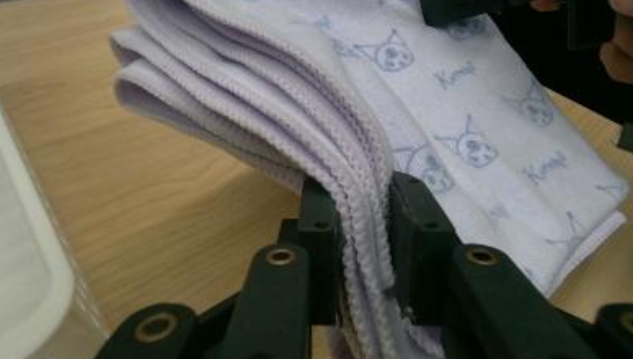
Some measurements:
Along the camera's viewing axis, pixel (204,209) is 0.23 m out.
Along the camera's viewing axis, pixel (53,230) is 0.12 m out.
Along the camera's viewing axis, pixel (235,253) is 0.21 m out.
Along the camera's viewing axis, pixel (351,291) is 0.09 m out.
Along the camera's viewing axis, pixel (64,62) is 0.32 m out.
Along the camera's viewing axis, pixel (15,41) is 0.34 m out.
